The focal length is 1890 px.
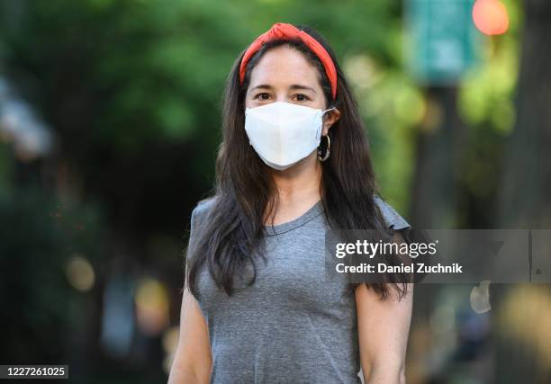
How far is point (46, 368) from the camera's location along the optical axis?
29.6 feet

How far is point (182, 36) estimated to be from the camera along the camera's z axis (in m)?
24.1

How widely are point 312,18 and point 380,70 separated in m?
3.01

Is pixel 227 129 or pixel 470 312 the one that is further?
pixel 470 312

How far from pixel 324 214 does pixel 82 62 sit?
21315 millimetres

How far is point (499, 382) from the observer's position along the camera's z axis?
12687 mm

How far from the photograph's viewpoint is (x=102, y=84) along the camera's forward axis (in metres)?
26.1

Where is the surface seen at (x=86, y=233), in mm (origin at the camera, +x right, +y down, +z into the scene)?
(-1950, 428, 19521)

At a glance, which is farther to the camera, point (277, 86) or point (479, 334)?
point (479, 334)

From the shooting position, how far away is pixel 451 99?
76.8 ft

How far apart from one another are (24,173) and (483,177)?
26.2 m

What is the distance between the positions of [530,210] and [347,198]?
7292mm

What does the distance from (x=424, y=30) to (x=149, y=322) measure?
34240 mm

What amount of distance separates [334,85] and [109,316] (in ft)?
158

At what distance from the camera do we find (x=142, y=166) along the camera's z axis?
103 feet

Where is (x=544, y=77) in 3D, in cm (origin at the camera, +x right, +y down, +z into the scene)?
(181, -77, 1272)

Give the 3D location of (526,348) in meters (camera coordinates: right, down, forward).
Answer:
(1.64, 1.02, 12.31)

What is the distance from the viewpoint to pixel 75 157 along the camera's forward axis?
29853 millimetres

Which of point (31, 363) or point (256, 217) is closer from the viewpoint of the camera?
point (256, 217)

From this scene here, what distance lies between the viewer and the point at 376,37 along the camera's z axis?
25.8 metres

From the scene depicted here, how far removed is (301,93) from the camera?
5.66 meters

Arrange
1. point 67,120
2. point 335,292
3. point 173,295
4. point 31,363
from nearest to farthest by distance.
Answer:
point 335,292 < point 31,363 < point 67,120 < point 173,295

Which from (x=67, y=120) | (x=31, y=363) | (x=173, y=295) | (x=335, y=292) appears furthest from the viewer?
(x=173, y=295)
